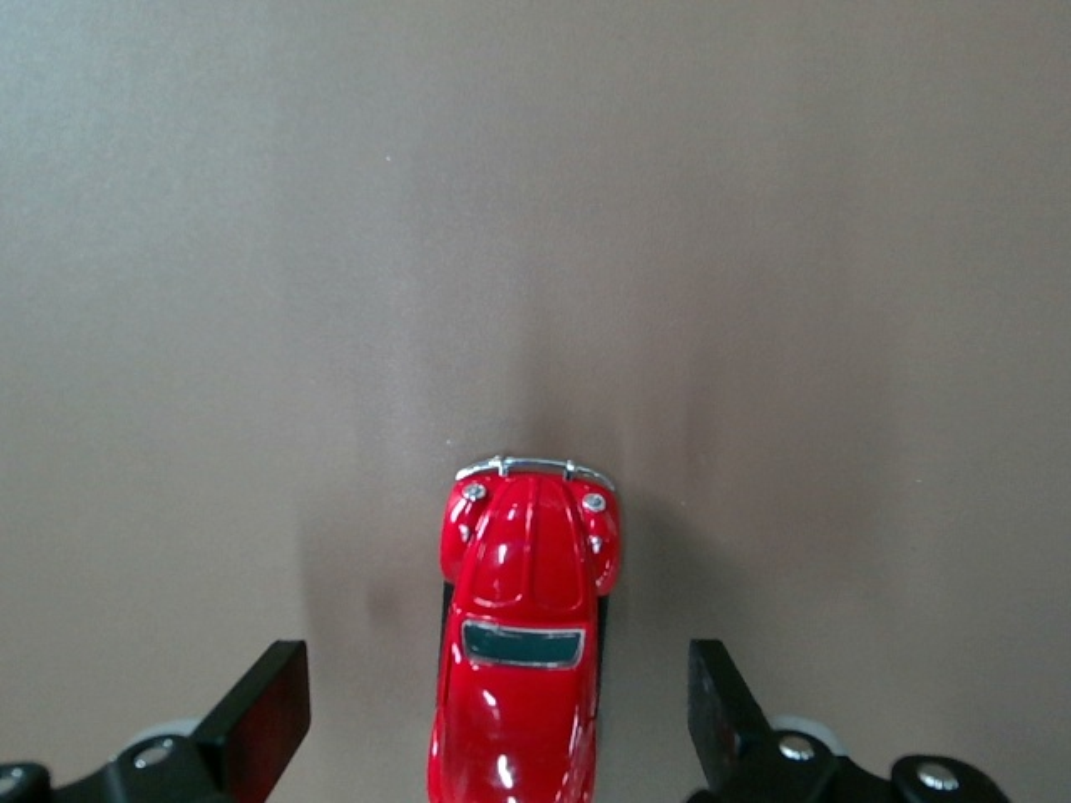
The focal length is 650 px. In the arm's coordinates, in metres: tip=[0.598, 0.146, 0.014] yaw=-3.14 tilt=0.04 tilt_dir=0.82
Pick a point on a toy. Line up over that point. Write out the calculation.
Toy: pixel (519, 670)
Spot straight below the gripper: (500, 653)
Gap right in the picture ≈ 0.006 m
Gap up in the picture ≈ 0.009 m, ignoring height (the point only appears below the landing spot because of the viewpoint)
Picture right, in the arm's axes = (cos(yaw), sin(yaw)) = (cos(-3.14), sin(-3.14)) = (-1.000, -0.002)
Picture up, in the arm's axes = (-sin(yaw), cos(yaw)) = (0.002, -1.000)
Move = gap right × picture right + gap up × picture up = 0.006 × (-1.000, -0.002) + 0.009 × (0.002, -1.000) = (-0.006, -0.009) m
Goal = tip + move = (0.598, 0.146) + (-0.006, -0.009) = (0.592, 0.137) m
Distance to move = √((-0.006)² + (-0.009)²) = 0.011 m
Lined up already (within 0.02 m)? 0.011 < 0.02, so yes
